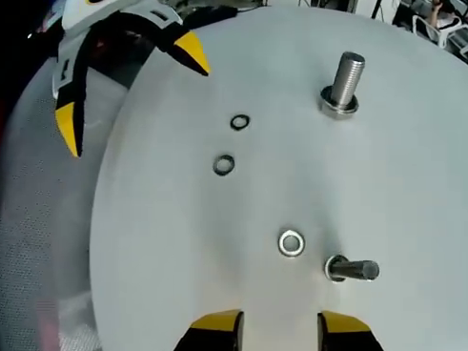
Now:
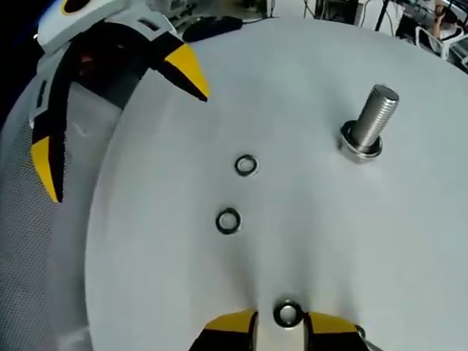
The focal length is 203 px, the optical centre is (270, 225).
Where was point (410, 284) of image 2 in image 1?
[392, 224]
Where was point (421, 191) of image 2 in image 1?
[399, 145]
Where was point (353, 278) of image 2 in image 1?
[335, 212]
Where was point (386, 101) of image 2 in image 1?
[354, 63]
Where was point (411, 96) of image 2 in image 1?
[393, 70]
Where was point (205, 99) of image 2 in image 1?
[206, 74]
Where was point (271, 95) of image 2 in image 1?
[262, 69]
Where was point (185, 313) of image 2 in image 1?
[183, 247]
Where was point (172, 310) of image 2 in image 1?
[171, 246]
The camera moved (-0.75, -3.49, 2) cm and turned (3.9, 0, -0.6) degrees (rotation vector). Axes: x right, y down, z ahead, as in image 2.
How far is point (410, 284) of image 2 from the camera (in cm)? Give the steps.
Match in image 1: (392, 224)
Lens distortion: too large to triangulate
Depth by eye ≈ 12.2 cm
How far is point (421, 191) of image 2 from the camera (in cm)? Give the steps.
Match in image 1: (399, 145)
Lens distortion: too large to triangulate
Depth by eye ≈ 14.2 cm
